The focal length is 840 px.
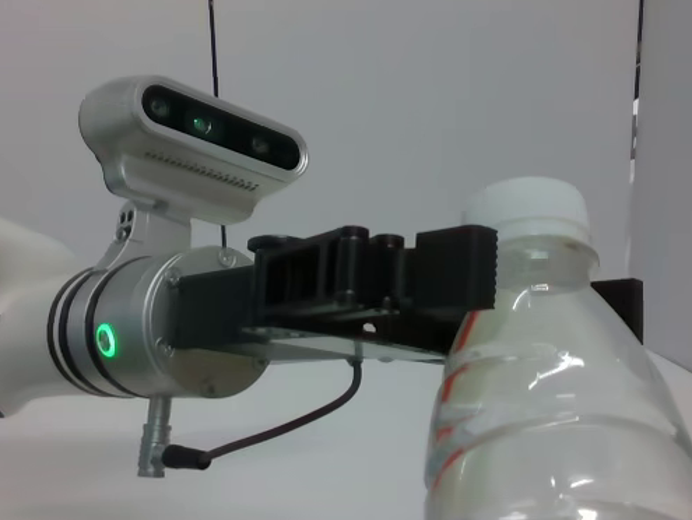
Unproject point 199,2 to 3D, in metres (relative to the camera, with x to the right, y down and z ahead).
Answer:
(-0.124, -0.218, 0.719)

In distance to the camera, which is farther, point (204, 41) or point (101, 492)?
point (204, 41)

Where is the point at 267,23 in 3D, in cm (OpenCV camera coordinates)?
(-6.7, -20.4, 73.2)

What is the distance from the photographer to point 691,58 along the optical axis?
0.715 metres

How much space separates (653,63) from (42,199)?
0.556m

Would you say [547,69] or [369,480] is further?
[547,69]

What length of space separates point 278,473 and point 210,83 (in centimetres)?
34.7

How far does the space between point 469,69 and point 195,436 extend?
0.402 m

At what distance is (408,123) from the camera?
2.537ft

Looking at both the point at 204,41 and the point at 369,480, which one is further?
the point at 204,41

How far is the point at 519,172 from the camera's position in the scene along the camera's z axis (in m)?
0.801

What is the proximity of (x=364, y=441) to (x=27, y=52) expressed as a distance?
0.420 m

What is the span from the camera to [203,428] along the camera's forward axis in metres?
0.652

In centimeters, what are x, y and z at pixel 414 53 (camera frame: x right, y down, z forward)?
(6.1, -18.5, 75.8)

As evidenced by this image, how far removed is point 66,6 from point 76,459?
365 mm

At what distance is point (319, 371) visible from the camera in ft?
2.543

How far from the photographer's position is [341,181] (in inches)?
30.58

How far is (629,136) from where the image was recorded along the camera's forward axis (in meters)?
0.810

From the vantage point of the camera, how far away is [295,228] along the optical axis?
2.562 ft

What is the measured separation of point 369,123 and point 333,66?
0.198 ft

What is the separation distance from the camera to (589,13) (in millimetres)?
773
